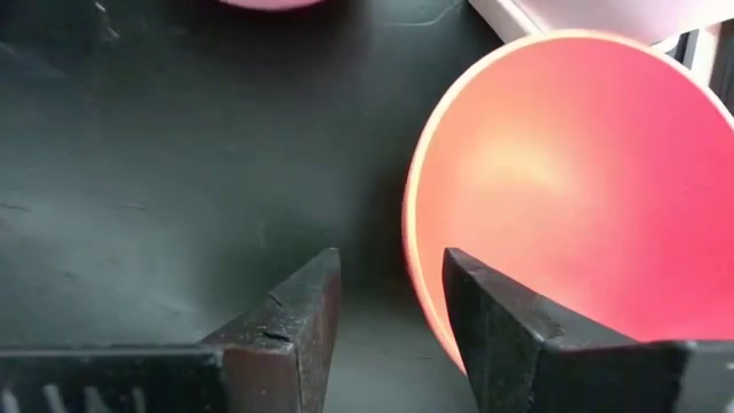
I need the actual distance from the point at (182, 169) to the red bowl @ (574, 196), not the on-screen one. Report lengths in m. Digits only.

0.197

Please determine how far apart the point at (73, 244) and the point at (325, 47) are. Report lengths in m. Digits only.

0.157

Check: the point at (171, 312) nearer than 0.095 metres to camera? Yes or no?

no

